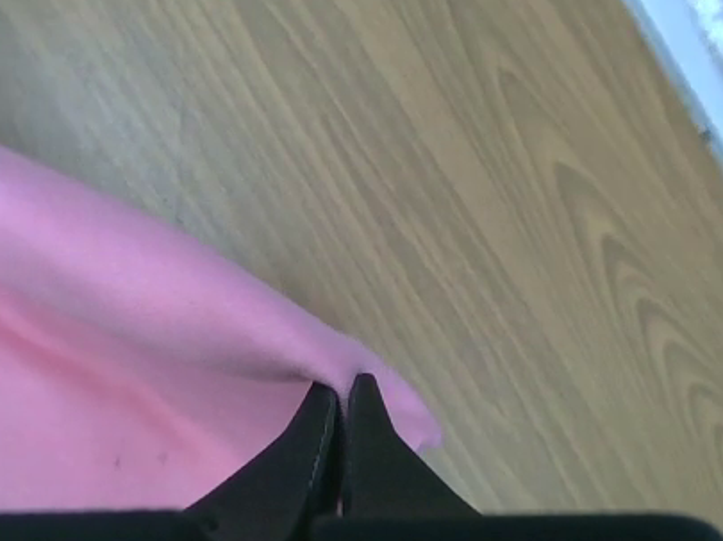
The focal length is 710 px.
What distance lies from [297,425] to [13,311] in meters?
0.157

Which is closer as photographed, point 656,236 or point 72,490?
point 72,490

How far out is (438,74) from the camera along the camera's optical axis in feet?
0.939

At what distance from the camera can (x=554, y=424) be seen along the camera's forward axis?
10.83 inches

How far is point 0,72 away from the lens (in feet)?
0.866

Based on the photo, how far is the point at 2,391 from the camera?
231 millimetres

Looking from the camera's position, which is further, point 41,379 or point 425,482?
point 41,379

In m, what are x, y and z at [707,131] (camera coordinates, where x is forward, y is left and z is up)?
(0.305, -0.151, 0.060)

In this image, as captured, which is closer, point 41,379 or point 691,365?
point 41,379

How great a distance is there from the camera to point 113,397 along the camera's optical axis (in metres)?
0.233

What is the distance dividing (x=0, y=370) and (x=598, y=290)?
0.730 feet

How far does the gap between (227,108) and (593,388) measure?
181mm

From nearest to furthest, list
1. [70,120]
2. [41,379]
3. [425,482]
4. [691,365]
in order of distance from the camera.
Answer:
[425,482], [41,379], [70,120], [691,365]

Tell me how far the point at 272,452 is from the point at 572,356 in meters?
0.204

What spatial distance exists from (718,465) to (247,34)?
0.256 meters

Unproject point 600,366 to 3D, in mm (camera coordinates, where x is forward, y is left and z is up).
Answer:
(280, -96, -39)

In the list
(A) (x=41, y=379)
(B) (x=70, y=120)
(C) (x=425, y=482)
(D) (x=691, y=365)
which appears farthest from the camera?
(D) (x=691, y=365)

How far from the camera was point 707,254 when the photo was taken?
292 mm

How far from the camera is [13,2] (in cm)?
26.8

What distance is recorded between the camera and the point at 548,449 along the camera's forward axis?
0.897 ft

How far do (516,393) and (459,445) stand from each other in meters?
0.030

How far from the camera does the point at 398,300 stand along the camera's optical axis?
0.896 ft

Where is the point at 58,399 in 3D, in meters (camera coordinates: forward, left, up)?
(0.232, 0.100, -0.043)
